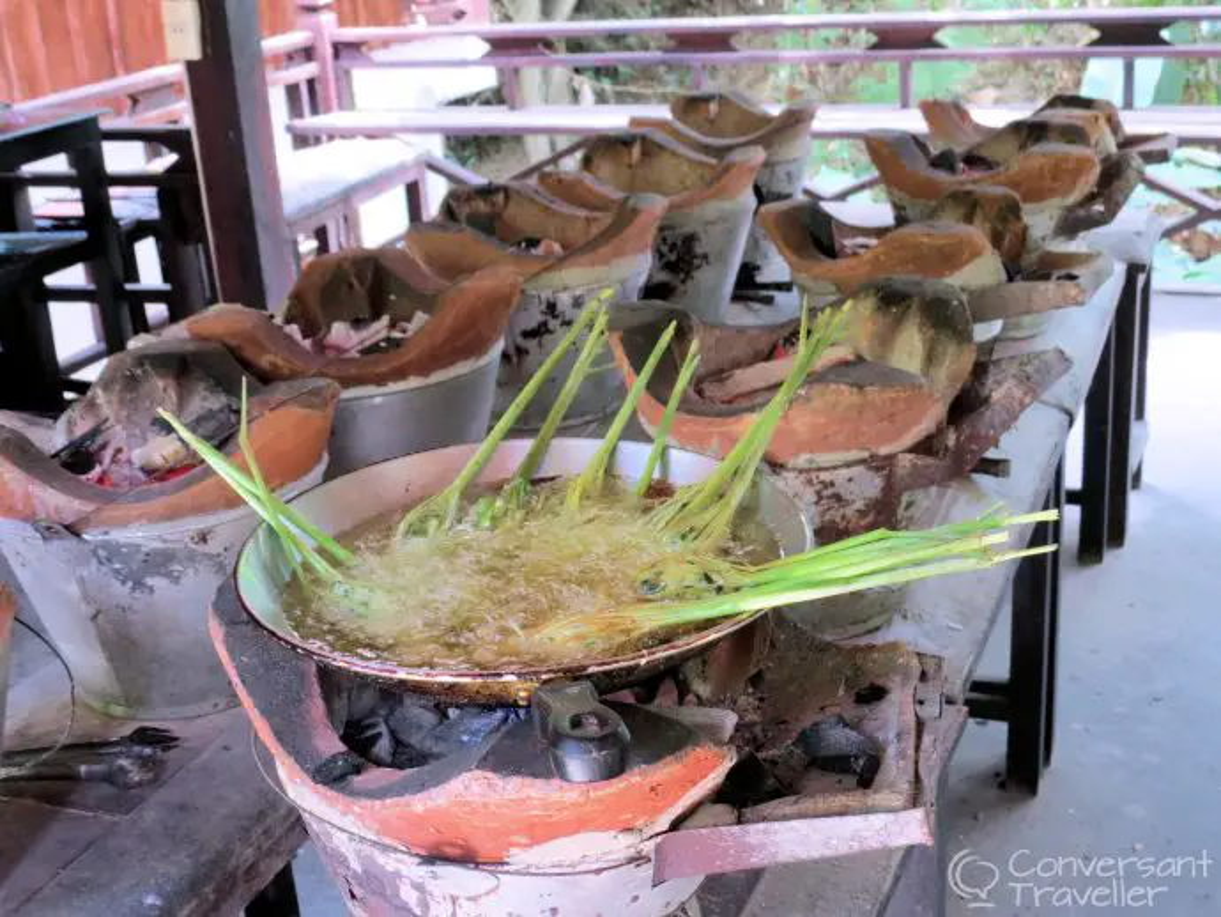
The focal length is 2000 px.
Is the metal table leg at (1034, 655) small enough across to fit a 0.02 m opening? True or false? false
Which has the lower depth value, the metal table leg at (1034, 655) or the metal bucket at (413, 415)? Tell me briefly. That's the metal bucket.
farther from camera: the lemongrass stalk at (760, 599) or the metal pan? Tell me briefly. The metal pan, it's more distant.
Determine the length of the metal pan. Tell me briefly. 0.38 m or so.
